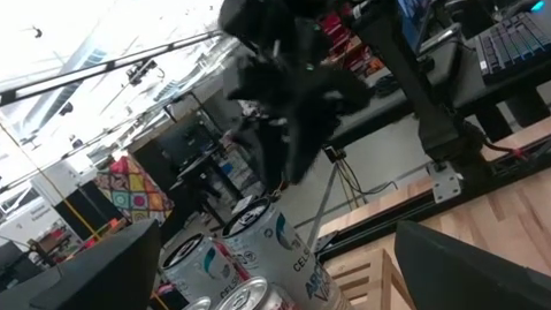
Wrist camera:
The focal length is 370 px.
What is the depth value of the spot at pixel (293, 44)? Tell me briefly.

Relative to the camera, the spot at pixel (293, 44) sits at a depth of 43.1 cm.

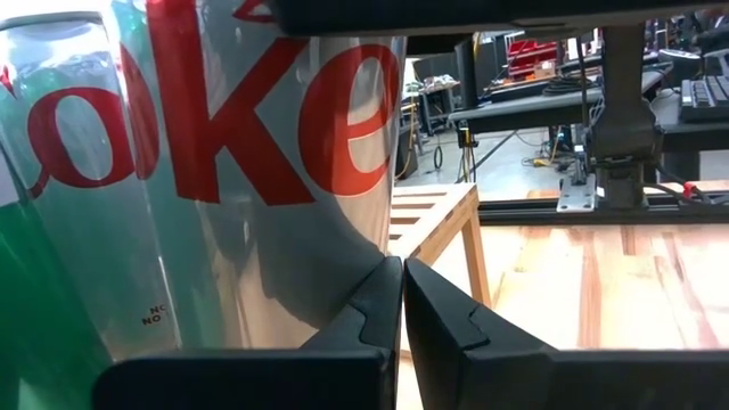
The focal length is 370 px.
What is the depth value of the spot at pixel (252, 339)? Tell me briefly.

Relative to the camera, the spot at pixel (252, 339) sits at a depth of 9.9 cm.

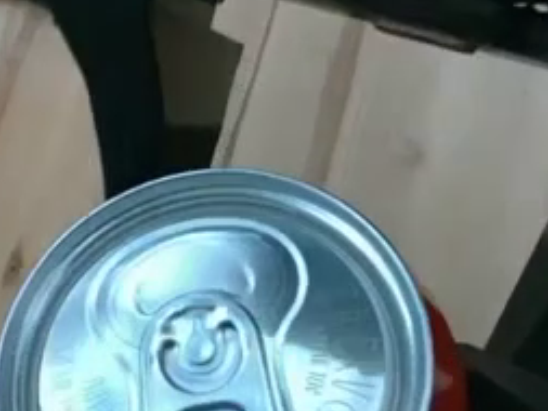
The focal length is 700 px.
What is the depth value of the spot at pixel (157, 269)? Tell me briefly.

Relative to the camera, the spot at pixel (157, 269) sits at a depth of 9.1 cm.

